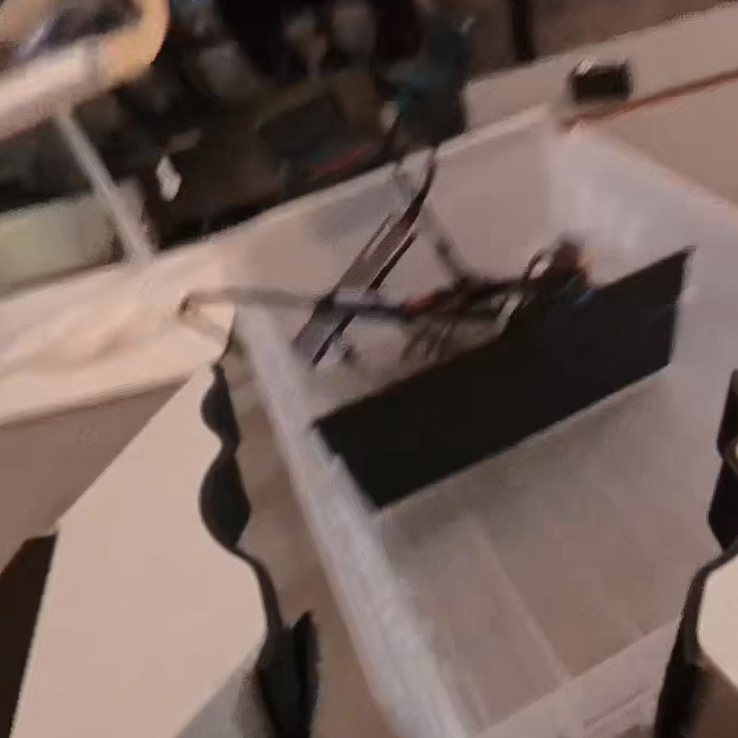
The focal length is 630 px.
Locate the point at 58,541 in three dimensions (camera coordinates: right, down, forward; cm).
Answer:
(-4.0, 2.4, 9.0)

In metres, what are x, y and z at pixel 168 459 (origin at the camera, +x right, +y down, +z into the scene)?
(-0.030, 0.015, 0.104)

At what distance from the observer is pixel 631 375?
32.1cm

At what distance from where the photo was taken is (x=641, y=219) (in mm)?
323

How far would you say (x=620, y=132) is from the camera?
54.5 centimetres

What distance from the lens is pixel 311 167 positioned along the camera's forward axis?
52.1cm

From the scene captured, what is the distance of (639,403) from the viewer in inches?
12.66

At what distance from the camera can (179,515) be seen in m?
0.092

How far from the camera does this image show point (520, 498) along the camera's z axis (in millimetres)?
302

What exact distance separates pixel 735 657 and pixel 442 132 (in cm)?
61.3

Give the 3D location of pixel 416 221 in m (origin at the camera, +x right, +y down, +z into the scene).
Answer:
(0.031, -0.083, 0.375)

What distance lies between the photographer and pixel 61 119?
480 mm

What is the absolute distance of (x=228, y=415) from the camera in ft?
0.414
